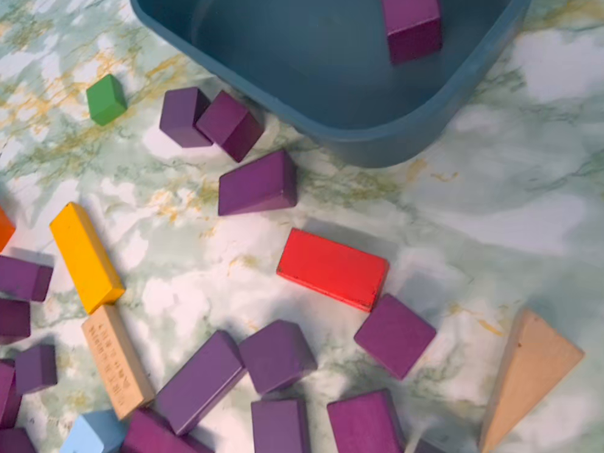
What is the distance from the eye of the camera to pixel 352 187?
26.6 centimetres

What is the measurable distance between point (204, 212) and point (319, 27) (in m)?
0.146

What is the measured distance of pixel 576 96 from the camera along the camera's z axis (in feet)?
0.820

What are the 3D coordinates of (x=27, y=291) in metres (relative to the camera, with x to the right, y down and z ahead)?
(-0.223, 0.049, 0.297)

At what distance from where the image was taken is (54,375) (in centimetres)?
28.3

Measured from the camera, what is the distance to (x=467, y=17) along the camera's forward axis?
0.897ft

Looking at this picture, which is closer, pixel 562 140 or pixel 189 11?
pixel 562 140

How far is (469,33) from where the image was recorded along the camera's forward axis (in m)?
0.271

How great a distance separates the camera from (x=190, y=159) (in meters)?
0.304

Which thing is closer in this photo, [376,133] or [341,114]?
[376,133]

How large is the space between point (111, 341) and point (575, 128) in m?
0.300

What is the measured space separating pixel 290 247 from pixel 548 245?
13.2 cm

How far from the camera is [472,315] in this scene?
0.232m

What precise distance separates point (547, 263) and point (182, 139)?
233 mm

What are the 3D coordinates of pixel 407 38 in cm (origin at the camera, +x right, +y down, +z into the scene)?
(5.8, -10.2, 25.8)

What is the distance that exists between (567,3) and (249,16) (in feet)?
0.655

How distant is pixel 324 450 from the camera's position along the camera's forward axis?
0.754ft

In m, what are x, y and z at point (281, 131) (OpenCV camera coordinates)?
(-0.016, -0.061, 0.289)

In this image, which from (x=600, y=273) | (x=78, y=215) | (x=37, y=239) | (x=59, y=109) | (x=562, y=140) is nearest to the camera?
(x=600, y=273)

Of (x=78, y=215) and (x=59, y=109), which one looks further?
(x=59, y=109)

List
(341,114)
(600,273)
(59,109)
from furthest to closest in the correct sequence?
(59,109) > (341,114) > (600,273)

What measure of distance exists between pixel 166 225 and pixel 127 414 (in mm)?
127

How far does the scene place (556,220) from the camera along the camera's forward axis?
0.235m
